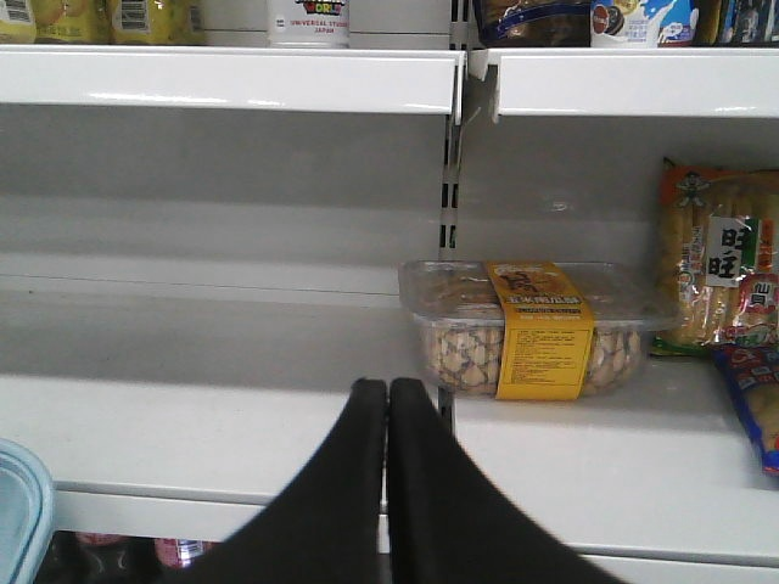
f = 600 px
With respect to the gripper tips, the lateral displacement of the yellow label @ (550, 323) is one hundred thirty-eight millimetres to the right.
From the viewpoint of this photo, the yellow label @ (550, 323) is four hundred ninety-seven millimetres away.
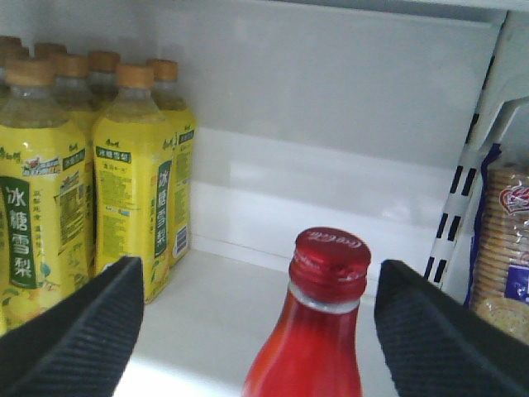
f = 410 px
With respect to the gripper tips, the lateral displacement of the yellow label @ (133, 152) is one hundred three millimetres to the left.
From the viewpoint of this photo, the Coca-Cola bottle is one hundred fifty-one millimetres away.
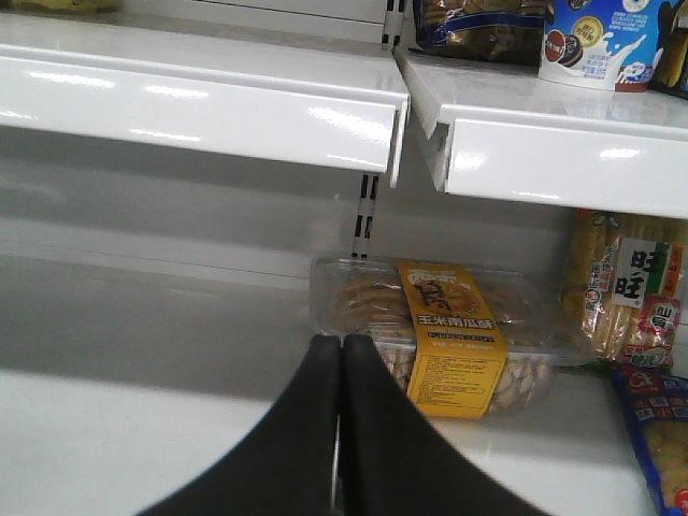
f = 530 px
With respect to the gripper tips, the lateral displacement of the yellow label @ (462, 344) is ninety-eight millimetres to the right.
From the viewpoint of this photo, the yellow label @ (462, 344) is four hundred twenty-six millimetres away.
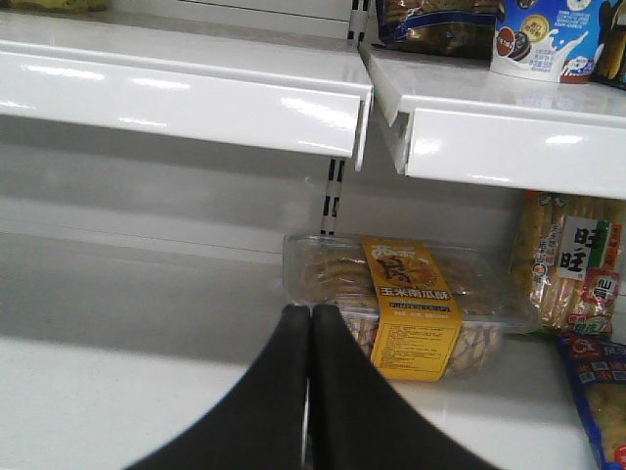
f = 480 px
With respect to the gripper tips, the lateral displacement of the yellow label @ (421, 313) is ninety-eight millimetres to the right.
From the viewpoint of this photo, the yellow label @ (421, 313) is four hundred twenty-five millimetres away.
